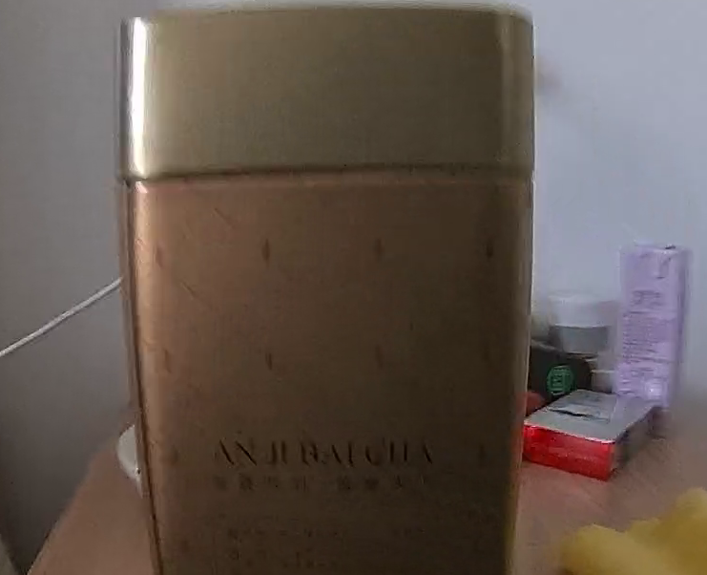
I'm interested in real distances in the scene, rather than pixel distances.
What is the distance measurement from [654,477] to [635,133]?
362 millimetres

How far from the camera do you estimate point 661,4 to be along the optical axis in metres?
0.640

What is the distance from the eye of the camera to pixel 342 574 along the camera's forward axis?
0.105 m

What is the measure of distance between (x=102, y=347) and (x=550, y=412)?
39.3 cm

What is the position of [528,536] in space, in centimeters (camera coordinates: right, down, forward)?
(9.5, 13.1, 36.9)

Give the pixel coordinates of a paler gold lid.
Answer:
(325,95)

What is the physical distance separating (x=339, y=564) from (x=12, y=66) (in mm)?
625

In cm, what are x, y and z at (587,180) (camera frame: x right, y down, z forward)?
(22.0, -10.8, 66.7)

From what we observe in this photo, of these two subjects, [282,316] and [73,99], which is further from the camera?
[73,99]

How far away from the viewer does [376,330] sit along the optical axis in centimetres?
10.4

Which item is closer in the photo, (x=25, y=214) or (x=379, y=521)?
(x=379, y=521)

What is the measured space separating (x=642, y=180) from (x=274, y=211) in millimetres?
645

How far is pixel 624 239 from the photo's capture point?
26.73 inches

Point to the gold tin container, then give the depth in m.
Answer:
(325,408), 0.104 m

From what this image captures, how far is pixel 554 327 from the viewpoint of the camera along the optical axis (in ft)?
1.902

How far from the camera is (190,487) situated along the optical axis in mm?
105

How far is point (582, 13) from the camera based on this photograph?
639 millimetres

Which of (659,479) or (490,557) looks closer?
(490,557)

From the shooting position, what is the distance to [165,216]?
0.103 metres
